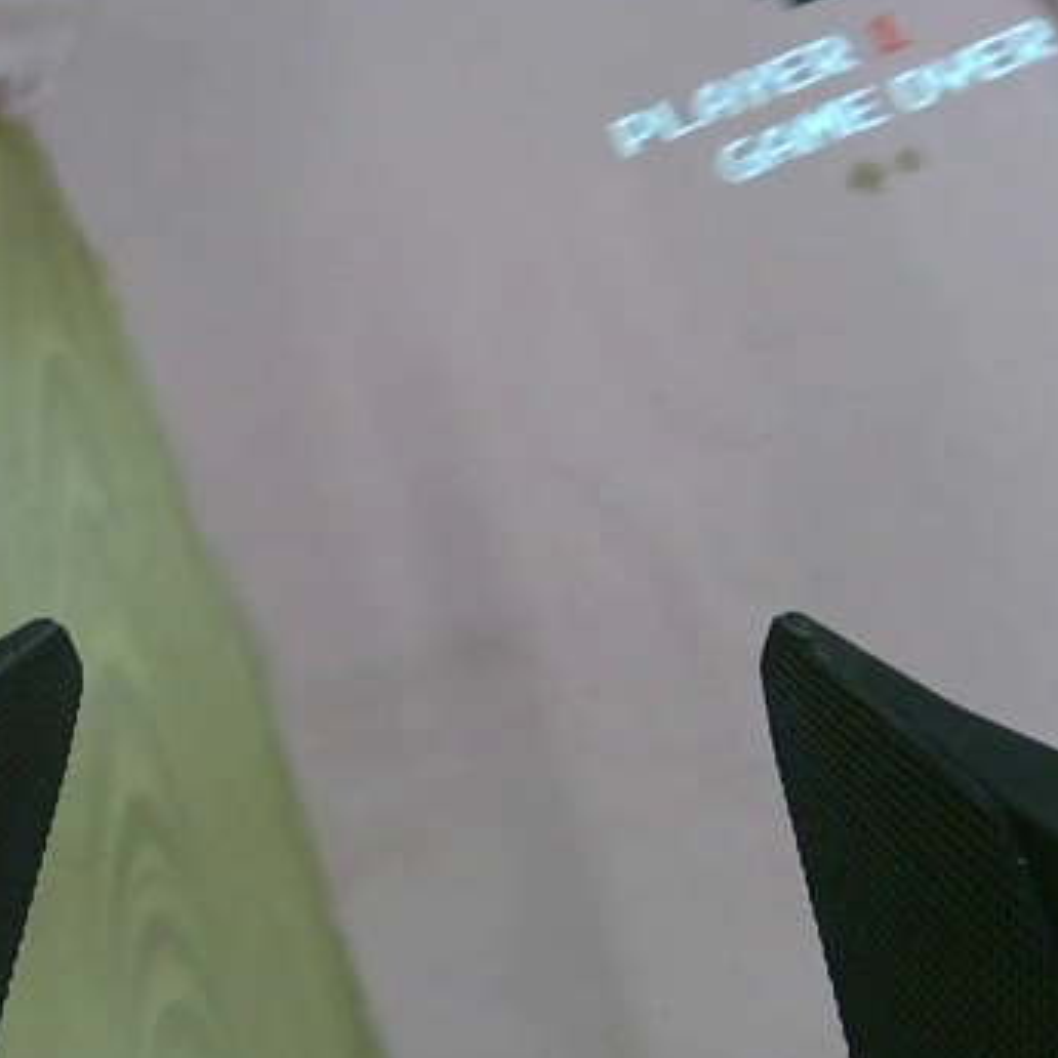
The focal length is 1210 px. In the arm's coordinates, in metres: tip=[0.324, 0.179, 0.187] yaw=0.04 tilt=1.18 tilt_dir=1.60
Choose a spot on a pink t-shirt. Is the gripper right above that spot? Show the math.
Pink t-shirt: at (619, 281)
Spot straight below the gripper: (418, 767)
Offset right in the image ≈ 0.059 m
Offset up in the image ≈ 0.137 m
Image right, in the arm's axes = (cos(yaw), sin(yaw)) = (cos(0.04), sin(0.04)) = (0.999, 0.040)
Image up, in the arm's axes = (-sin(yaw), cos(yaw)) = (-0.040, 0.999)
Move = offset right · image right + offset up · image up = 0.059 · (0.999, 0.040) + 0.137 · (-0.040, 0.999) = (0.053, 0.139) m
New position = tip + move = (0.324, 0.179) + (0.053, 0.139) = (0.377, 0.318) m
Length of the move = √(0.053² + 0.139²) = 0.149 m
Lined up (within 0.02 m)? 0.149 ≥ 0.02, so no
